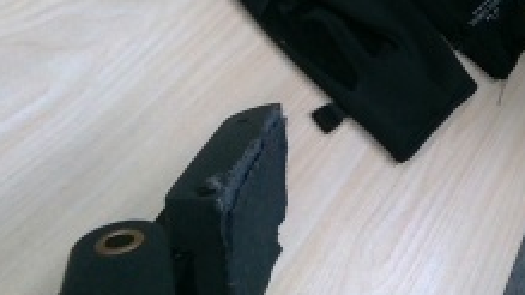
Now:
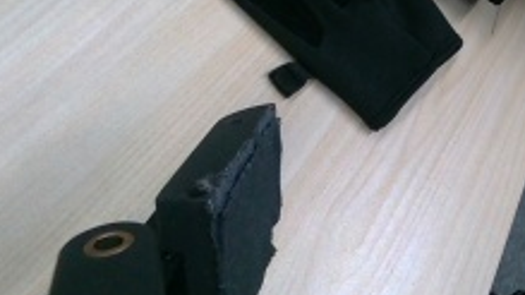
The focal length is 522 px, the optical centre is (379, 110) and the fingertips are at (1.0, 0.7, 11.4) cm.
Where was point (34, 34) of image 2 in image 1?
[129, 80]
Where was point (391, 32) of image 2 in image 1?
[415, 78]
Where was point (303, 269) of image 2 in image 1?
[339, 279]
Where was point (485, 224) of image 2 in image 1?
[495, 246]
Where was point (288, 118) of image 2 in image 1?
[327, 149]
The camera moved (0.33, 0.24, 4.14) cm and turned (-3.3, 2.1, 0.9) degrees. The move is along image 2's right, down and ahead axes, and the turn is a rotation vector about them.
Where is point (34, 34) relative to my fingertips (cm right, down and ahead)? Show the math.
Same point in image 1: (129, 80)
Lens distortion: small
With the camera's turn undone = (129, 80) rotated by (3.3, -2.1, -0.9) degrees = (103, 53)
Disparity in x = 103 - 34 = 69 px
Pixels from centre = 103 - 379 = -276 px
Depth = (focal length * move right - pixels from centre * move ahead) / disparity = (522 * 0.33 - (-276) * 4.14) / 69 = (172.26 - (-1142.64)) / 69 = 1314.9 / 69 = 19.1 cm
Right of the camera = (x - centre x) * depth / focal length = (34 - 379) * 19.1 / 522 = -12.6 cm
Down from the camera = (y - centre y) * depth / focal length = (34 - 110) * 19.1 / 522 = -2.8 cm
Offset = (right, down, depth) - fingertips = (-12.6, -2.8, 19.1) - (1.0, 0.7, 11.4) = (-13.6, -3.5, 7.7) cm
Between the fingers? no
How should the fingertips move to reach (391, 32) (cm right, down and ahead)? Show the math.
Same point in image 1: (415, 78)
Lens distortion: small
With the camera's turn undone = (415, 78) rotated by (3.3, -2.1, -0.9) degrees = (395, 47)
Disparity in y = 47 - 32 = 15 px
Pixels from centre = 47 - 110 = -63 px
Depth = (focal length * move down - pixels from centre * move ahead) / disparity = (522 * 0.24 - (-63) * 4.14) / 15 = (125.28 - (-260.82)) / 15 = 386.1 / 15 = 25.7 cm
Right of the camera = (x - centre x) * depth / focal length = (391 - 379) * 25.7 / 522 = 0.6 cm
Down from the camera = (y - centre y) * depth / focal length = (32 - 110) * 25.7 / 522 = -3.8 cm
Offset = (right, down, depth) - fingertips = (0.6, -3.8, 25.7) - (1.0, 0.7, 11.4) = (-0.4, -4.5, 14.3) cm
Between the fingers? no
